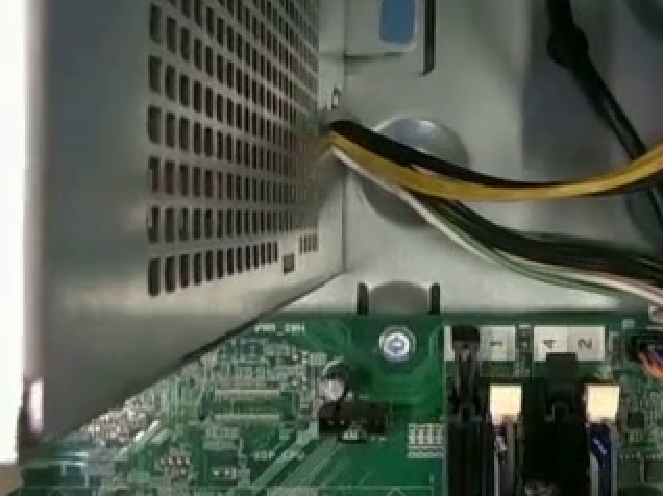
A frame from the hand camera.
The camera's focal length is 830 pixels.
What's the spatial distance between the power supply at column 65, row 57 and the slot latches at column 505, row 405? -> 0.150m
is the spot at pixel column 651, row 238 closer than 0.4m to the camera
Reply YES or NO. -> YES
Where along the depth axis is the power supply at column 65, row 57, counting from the camera? -> 0.054m
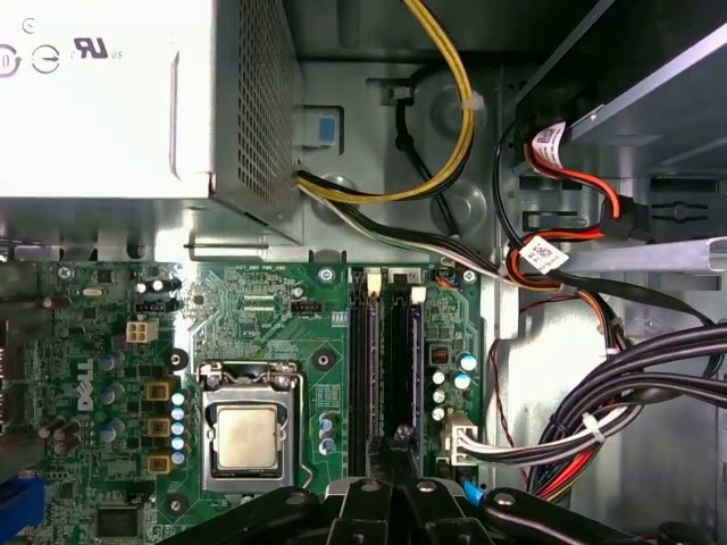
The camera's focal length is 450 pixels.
What's the spatial distance between the CPU at column 250, row 437 and the power supply at column 114, row 102? -> 0.178m
is the power supply at column 114, row 102 closer than 0.041m to the camera
Reply YES or NO. -> NO
Where along the depth axis is the CPU at column 250, row 437, counting from the camera? -> 0.223m
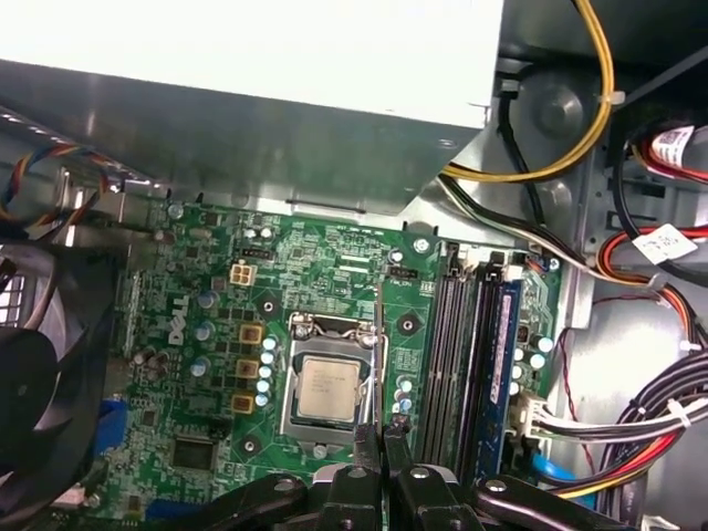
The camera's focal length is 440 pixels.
What's the spatial distance between the spot at pixel column 69, row 204 and the motherboard at column 199, row 333? -> 0.084m
is the motherboard at column 199, row 333 closer than 0.5m to the camera
Reply YES or NO. -> YES
Where along the depth axis is the spot at pixel column 69, row 204, counting from the camera? -> 0.194m
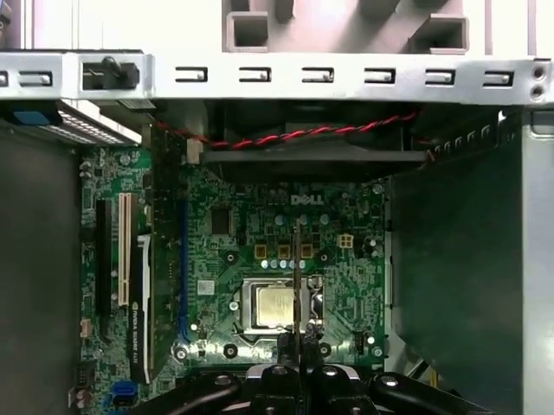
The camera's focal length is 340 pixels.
What's the spatial distance between the green motherboard at column 260, row 234 and the spot at pixel column 209, row 338? -> 0.092m
is the square silver CPU at column 275, row 304 closer than 0.2m to the camera
Reply YES or NO. -> NO
Where along the depth axis is the green motherboard at column 260, row 234, counting from the camera? -> 0.276m
